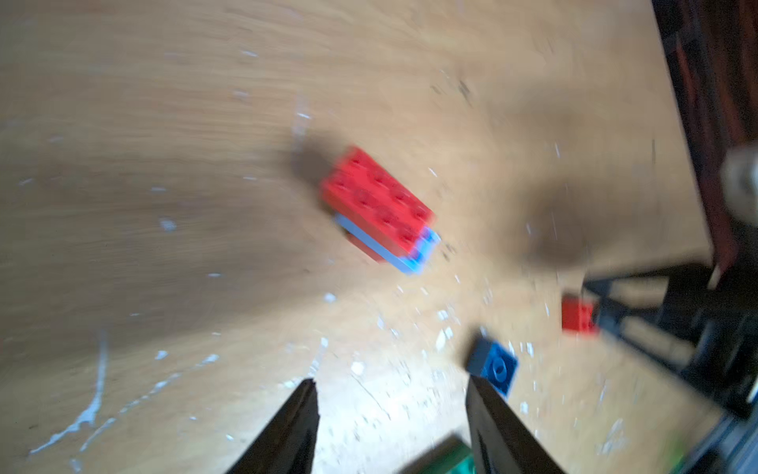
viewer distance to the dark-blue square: 22 cm
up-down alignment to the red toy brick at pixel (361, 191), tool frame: 4 cm up
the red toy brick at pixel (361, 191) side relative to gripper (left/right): left
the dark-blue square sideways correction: 9 cm right
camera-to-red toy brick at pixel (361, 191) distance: 15 cm
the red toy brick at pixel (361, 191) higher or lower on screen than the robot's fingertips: higher
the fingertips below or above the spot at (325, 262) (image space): below
